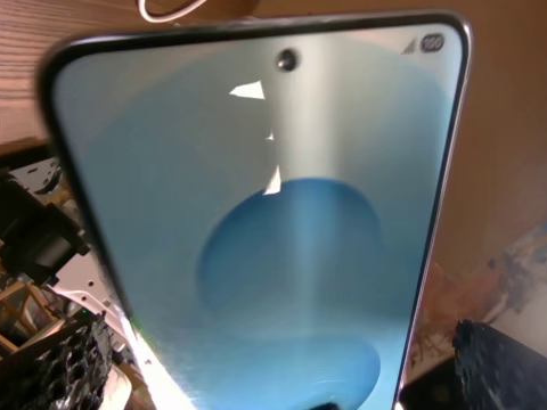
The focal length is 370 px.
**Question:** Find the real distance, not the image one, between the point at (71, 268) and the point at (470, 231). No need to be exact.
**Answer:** 79 centimetres

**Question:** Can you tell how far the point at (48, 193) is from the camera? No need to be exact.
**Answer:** 57 centimetres

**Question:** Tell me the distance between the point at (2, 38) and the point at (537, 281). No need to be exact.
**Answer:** 257 centimetres

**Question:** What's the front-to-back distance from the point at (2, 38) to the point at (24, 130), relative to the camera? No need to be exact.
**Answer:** 12 centimetres

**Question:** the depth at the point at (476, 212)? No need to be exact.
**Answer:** 81 centimetres

